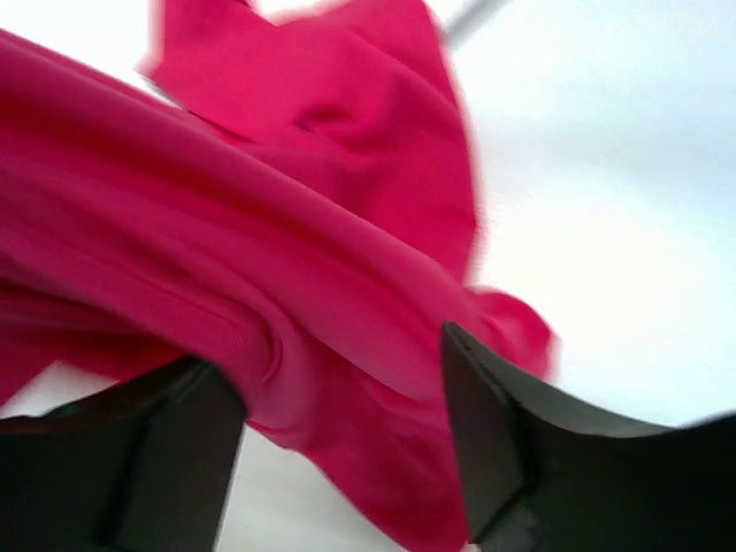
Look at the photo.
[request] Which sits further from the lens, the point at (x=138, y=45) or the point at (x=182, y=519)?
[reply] point at (x=138, y=45)
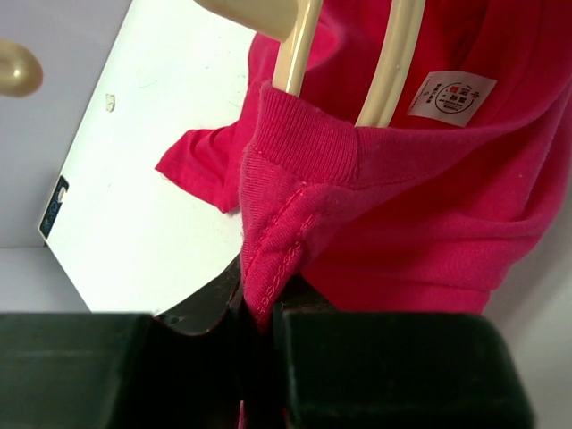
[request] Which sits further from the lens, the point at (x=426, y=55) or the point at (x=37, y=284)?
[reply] point at (x=37, y=284)
